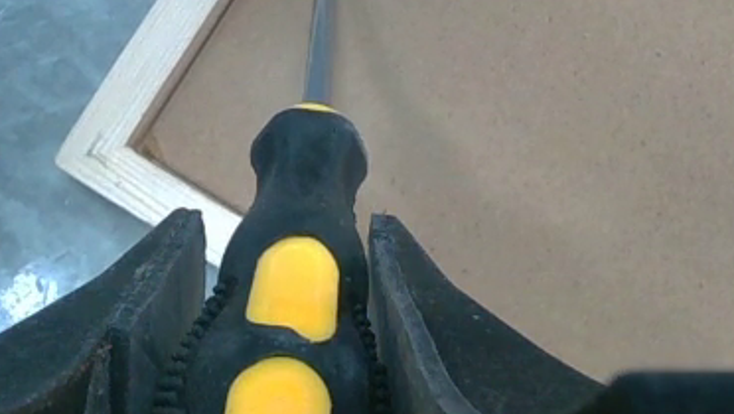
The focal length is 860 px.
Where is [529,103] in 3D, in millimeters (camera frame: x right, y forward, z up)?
(45, 242, 29)

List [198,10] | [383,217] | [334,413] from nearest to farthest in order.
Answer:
1. [334,413]
2. [383,217]
3. [198,10]

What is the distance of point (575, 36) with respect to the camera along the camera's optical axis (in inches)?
9.58

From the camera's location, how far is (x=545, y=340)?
0.24 metres

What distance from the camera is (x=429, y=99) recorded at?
0.24m

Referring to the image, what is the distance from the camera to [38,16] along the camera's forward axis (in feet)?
0.81

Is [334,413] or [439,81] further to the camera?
[439,81]

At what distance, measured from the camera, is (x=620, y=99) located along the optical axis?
0.24 m

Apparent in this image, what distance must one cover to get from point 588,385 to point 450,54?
172 millimetres

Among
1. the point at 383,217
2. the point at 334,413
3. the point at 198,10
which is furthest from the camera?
the point at 198,10

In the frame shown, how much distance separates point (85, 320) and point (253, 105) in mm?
151

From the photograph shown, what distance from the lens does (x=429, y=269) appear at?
114 mm

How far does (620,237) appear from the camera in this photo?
9.47 inches

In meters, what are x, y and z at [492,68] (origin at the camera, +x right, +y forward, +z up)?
(0.035, 0.242, 0.040)

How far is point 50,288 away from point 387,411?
170 millimetres

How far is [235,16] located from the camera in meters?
0.24

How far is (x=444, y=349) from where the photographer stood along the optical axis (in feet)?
0.29

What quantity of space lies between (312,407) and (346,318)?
1.6cm

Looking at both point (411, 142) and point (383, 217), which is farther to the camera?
point (411, 142)

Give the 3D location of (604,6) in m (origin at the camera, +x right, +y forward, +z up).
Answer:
(0.068, 0.244, 0.057)

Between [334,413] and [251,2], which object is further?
[251,2]

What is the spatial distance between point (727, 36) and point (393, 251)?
0.551 ft

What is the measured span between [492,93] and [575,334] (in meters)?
0.07
